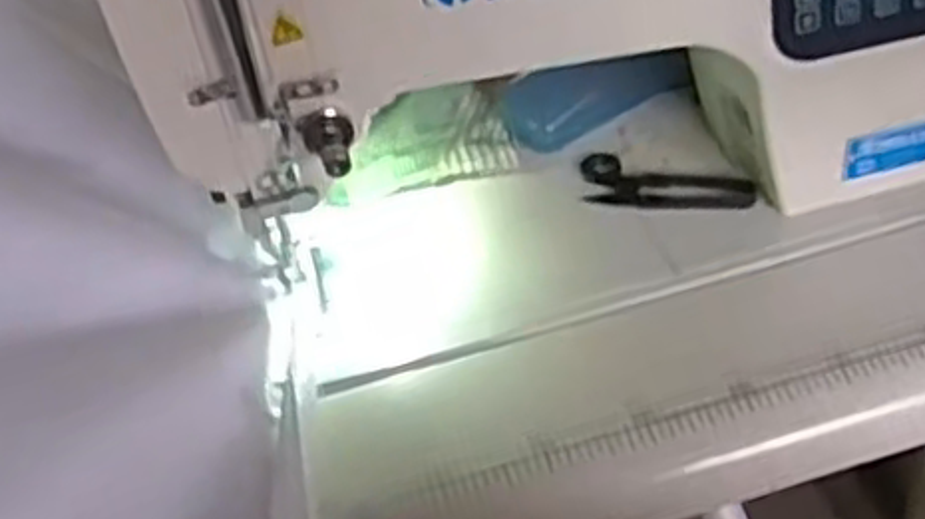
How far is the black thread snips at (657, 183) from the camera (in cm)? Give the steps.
Endpoints: (577, 169), (757, 201)
Actual size: about 10.8 cm
Size in pixels = sqrt((757 - 577)^2 + (201 - 169)^2) = 183 px
Focal length: about 1210 px
Depth = focal length * actual size / size in pixels = 1210 * 10.8 / 183 = 71.4 cm
